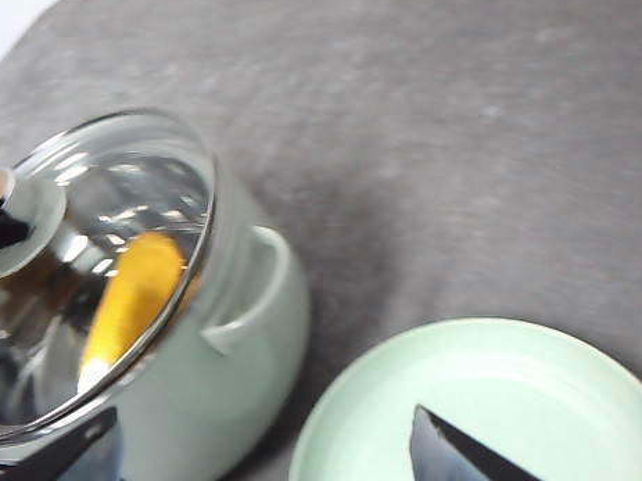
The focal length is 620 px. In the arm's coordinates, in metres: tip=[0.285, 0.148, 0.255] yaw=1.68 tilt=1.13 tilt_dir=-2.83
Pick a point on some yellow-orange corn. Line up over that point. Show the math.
Yellow-orange corn: at (139, 297)
Going straight down, the gripper lands: below the picture
Error right in the picture ≈ -0.159 m
Error up in the picture ≈ 0.217 m
Picture right, in the arm's axes = (cos(yaw), sin(yaw)) = (cos(1.68), sin(1.68)) = (-0.109, 0.994)
Picture up, in the arm's axes = (-sin(yaw), cos(yaw)) = (-0.994, -0.109)
Move = error right × picture right + error up × picture up = -0.159 × (-0.109, 0.994) + 0.217 × (-0.994, -0.109) = (-0.198, -0.182) m
Goal = tip + move = (0.285, 0.148) + (-0.198, -0.182) = (0.087, -0.034) m
Length of the move = √((-0.198)² + (-0.182)²) = 0.269 m
Lined up before moving (within 0.02 m)? 0.269 ≥ 0.02, so no
